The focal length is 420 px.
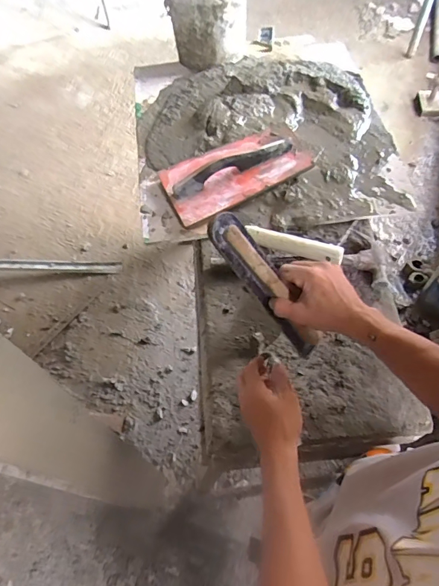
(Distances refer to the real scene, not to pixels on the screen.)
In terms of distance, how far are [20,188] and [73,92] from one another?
0.77 meters

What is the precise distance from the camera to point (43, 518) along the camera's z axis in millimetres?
1356

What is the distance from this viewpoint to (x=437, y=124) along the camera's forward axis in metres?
2.20

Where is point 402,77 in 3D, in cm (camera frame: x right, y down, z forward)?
(101.1, -118.2, 237.5)

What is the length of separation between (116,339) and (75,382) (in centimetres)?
22.2

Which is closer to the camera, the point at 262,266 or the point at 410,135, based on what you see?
the point at 262,266

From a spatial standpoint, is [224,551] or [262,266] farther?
[224,551]

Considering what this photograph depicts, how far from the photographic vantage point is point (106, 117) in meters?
2.41

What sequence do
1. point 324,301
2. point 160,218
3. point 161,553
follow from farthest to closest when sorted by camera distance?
point 161,553, point 160,218, point 324,301

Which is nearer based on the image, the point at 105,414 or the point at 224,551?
the point at 224,551

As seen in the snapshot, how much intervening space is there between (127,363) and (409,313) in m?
1.12

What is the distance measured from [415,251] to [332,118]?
1.03 metres

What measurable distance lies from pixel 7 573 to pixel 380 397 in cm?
131.1

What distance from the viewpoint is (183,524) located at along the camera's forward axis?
1270mm

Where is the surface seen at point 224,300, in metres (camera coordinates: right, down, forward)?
(0.009, 0.015, 0.757)

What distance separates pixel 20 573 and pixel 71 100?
2.34 meters

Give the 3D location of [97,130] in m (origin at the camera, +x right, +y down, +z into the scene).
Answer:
(-0.660, -0.870, 2.330)

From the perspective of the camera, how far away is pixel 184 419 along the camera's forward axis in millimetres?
1465

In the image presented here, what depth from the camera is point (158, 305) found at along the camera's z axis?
5.631 feet

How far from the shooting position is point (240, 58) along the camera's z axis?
1.10 metres

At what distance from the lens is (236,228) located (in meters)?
0.47

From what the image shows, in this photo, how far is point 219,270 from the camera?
774 millimetres

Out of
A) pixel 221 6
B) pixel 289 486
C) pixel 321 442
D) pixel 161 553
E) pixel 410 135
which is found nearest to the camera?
pixel 289 486
